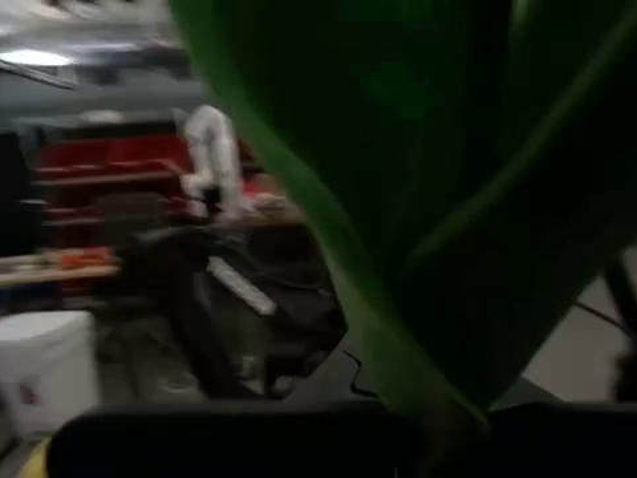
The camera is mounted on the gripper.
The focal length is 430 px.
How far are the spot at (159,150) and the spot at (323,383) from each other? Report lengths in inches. 141.0 inches
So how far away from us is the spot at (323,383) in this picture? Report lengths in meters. 0.064 meters
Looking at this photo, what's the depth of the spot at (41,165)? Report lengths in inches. 131.8 inches
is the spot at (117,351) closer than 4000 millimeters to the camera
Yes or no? Yes
